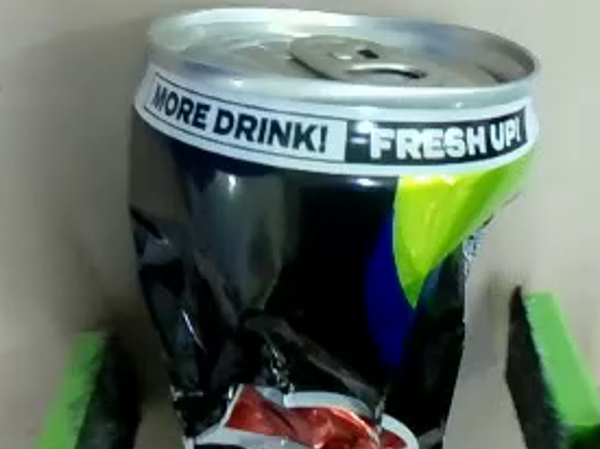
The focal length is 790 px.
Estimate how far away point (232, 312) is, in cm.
10.1
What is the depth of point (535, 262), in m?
0.15
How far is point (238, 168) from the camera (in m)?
0.10
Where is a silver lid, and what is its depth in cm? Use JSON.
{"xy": [354, 46], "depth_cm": 11.2}
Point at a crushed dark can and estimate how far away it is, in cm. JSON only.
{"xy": [326, 160], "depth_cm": 9.3}
